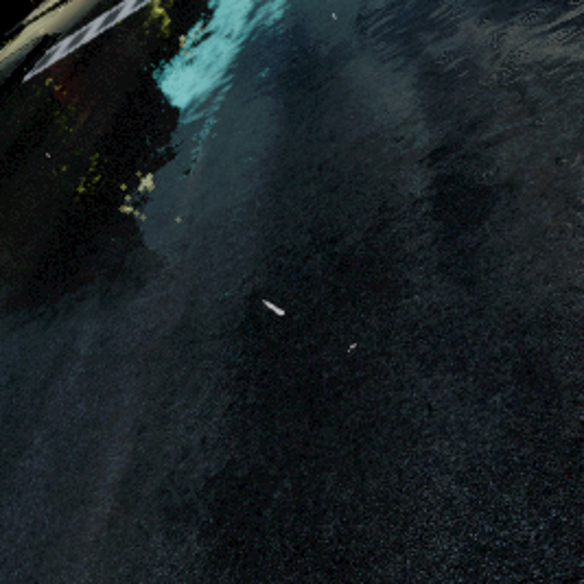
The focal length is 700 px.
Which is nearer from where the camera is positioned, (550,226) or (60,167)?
(550,226)

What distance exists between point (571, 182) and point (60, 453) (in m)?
4.70

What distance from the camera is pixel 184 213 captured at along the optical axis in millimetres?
8371

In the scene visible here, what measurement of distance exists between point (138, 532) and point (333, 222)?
10.1 ft

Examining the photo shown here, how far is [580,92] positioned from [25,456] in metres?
5.75

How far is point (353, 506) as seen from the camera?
4010 mm

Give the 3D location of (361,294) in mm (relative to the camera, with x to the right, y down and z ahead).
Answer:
(551, 18, 5377)

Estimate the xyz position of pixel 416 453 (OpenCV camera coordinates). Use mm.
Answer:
(730, 940, 4019)

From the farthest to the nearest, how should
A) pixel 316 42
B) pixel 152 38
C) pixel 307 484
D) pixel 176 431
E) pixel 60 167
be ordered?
pixel 152 38 → pixel 60 167 → pixel 316 42 → pixel 176 431 → pixel 307 484

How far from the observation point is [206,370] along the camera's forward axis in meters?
5.80

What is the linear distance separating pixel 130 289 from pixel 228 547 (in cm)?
396

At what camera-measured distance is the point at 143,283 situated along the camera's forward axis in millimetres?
7627

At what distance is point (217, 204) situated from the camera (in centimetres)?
804

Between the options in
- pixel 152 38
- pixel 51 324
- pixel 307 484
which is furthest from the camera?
pixel 152 38

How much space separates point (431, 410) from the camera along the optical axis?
13.7 feet

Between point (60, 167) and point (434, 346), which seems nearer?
point (434, 346)

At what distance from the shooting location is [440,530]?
359 cm

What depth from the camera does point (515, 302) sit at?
442 centimetres

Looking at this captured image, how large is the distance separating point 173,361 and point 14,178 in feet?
31.5

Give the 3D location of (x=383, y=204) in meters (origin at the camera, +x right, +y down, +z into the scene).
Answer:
(0.82, -0.77, 6.12)

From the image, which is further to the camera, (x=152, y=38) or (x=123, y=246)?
(x=152, y=38)

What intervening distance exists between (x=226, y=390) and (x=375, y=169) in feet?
8.56

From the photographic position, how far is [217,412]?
5.33 meters
